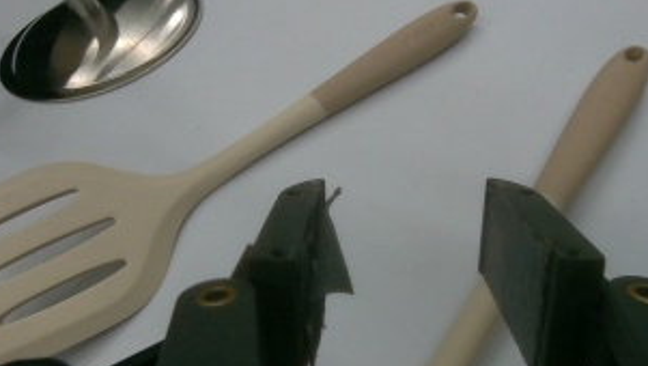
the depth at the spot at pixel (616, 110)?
approx. 0.209 m
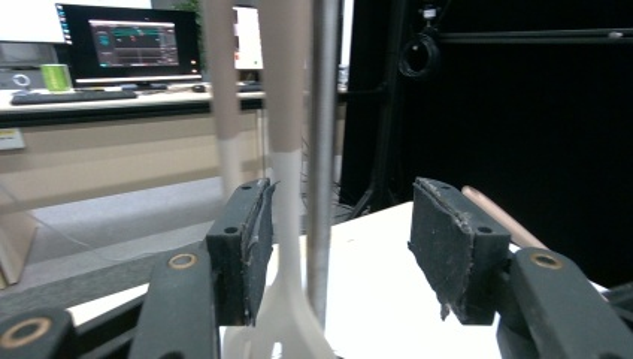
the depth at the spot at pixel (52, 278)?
approx. 1.424 m
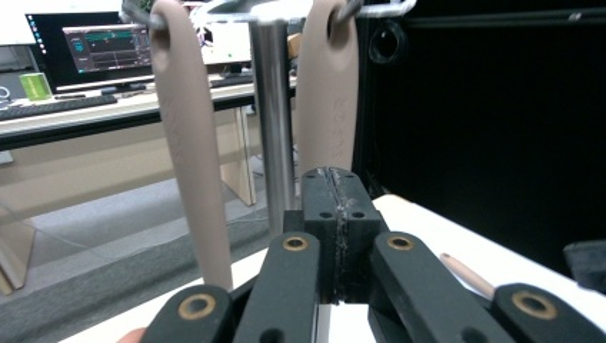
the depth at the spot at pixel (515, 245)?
approx. 1.192 m
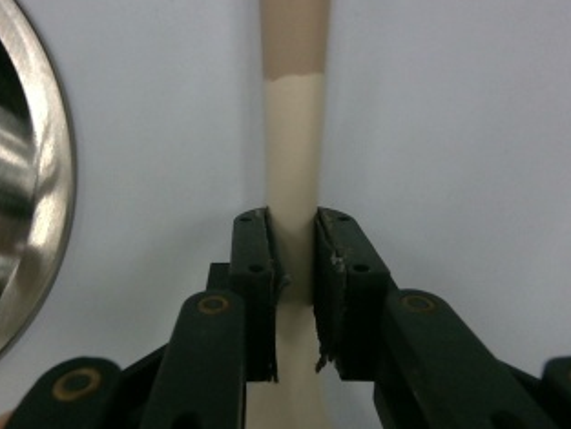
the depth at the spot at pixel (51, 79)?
approx. 0.100 m
